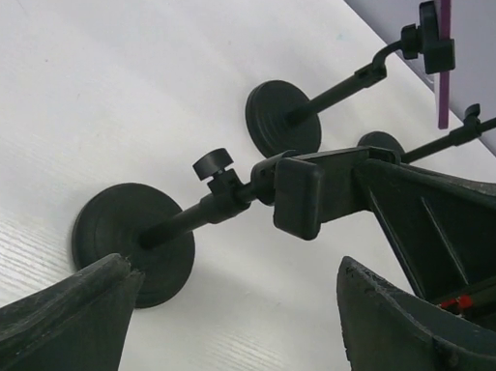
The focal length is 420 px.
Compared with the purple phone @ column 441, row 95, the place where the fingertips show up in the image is lower.
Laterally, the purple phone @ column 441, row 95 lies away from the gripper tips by 0.169 m right.
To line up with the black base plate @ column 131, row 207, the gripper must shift left.
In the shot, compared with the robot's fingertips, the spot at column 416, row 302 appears lower.
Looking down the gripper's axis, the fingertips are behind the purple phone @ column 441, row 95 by 0.226 m.
